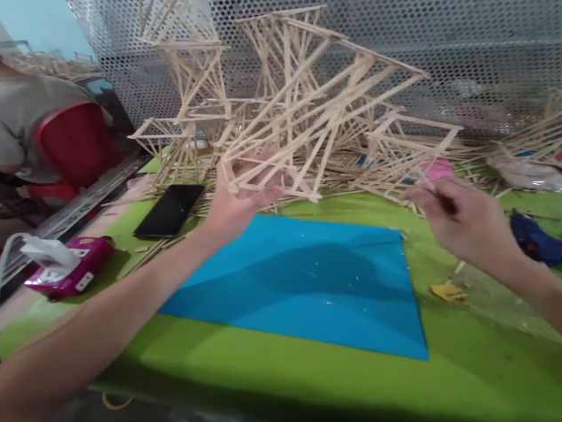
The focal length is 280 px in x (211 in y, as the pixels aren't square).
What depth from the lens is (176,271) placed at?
30.8 cm

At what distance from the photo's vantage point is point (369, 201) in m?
0.493

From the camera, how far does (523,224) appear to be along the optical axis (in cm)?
41.3

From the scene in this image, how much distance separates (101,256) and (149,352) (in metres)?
0.186

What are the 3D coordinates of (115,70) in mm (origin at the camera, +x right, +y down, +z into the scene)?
(-365, -409, 556)

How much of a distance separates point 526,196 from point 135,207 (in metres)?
0.681

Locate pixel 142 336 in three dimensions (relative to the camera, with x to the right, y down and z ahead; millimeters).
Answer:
(-152, 179, 311)

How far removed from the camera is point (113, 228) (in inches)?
18.05

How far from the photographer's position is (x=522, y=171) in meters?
0.544

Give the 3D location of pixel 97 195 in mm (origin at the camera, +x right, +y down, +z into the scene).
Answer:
(-401, -45, 583)

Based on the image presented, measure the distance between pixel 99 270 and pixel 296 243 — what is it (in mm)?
279

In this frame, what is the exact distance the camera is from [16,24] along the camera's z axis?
1.524m

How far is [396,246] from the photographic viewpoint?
40.9 centimetres

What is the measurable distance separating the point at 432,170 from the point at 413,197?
31.5 cm

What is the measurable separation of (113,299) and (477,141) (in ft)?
2.599

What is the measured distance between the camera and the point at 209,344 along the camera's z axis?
30.6cm

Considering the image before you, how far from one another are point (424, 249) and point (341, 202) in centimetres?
15.5

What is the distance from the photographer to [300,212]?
1.557 ft
